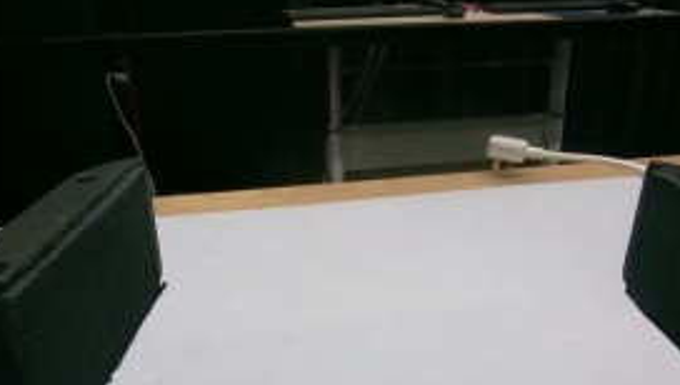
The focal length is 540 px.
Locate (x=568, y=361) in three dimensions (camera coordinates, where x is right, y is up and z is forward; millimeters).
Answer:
(108, -79, 249)

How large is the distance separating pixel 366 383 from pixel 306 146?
195.7 cm

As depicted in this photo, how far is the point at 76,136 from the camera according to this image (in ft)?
5.064

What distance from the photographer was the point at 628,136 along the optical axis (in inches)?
91.37

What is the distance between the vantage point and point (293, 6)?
6.108 feet

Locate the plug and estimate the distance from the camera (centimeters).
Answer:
(506,146), 53.6 centimeters

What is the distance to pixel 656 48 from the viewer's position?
2208 millimetres

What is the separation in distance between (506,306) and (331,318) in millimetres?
97

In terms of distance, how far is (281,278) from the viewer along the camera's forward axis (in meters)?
0.333

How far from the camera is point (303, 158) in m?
2.185

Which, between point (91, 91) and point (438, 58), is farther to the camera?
point (438, 58)

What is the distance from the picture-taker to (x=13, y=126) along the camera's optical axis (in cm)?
149.9

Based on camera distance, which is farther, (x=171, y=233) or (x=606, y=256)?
(x=171, y=233)

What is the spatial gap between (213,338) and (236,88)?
6.269 ft

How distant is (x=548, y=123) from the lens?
1963mm

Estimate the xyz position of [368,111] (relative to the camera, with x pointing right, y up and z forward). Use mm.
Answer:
(116, 321, 2167)

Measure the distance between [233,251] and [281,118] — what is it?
179.7 centimetres

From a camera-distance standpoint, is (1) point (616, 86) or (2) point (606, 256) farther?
(1) point (616, 86)
